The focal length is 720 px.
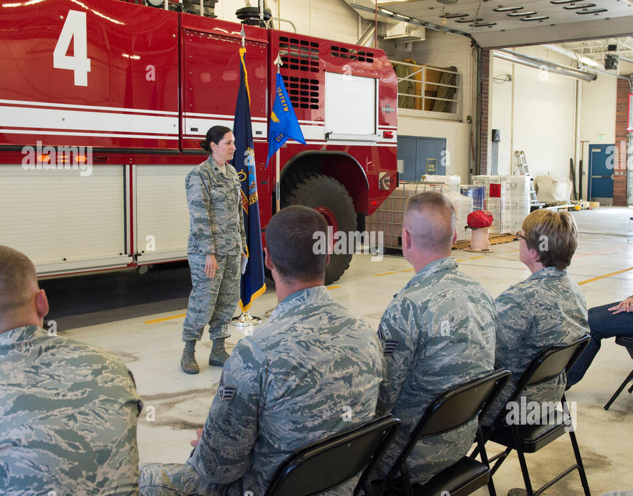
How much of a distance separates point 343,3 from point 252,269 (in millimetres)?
11867

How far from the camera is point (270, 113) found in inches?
319

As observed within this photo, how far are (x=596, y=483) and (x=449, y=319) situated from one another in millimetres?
1695

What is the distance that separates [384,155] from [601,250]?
5.97m

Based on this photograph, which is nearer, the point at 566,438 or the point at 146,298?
the point at 566,438

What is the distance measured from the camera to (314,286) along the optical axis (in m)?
2.33

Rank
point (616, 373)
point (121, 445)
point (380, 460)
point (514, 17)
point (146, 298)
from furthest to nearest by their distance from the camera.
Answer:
point (514, 17)
point (146, 298)
point (616, 373)
point (380, 460)
point (121, 445)

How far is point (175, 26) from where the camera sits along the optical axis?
7245mm

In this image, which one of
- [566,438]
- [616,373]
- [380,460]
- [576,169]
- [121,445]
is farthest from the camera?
[576,169]

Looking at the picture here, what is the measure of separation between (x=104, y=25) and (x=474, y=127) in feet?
47.4

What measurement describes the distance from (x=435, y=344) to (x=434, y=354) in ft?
0.12

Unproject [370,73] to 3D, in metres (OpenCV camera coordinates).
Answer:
(0.72, -2.32, 9.58)

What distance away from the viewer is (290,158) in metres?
8.59

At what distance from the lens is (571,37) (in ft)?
57.4

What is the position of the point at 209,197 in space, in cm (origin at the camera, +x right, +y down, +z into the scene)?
(-84, -39, 567)

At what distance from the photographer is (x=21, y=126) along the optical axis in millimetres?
6233

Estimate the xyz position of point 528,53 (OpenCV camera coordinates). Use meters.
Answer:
(6.87, -6.30, 23.17)

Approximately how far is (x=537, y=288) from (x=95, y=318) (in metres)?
5.35

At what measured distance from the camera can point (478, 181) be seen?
14523 millimetres

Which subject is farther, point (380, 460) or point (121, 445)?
point (380, 460)

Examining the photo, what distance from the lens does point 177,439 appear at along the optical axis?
168 inches

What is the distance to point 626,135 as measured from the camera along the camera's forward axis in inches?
1094

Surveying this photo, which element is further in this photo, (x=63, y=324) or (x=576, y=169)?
(x=576, y=169)
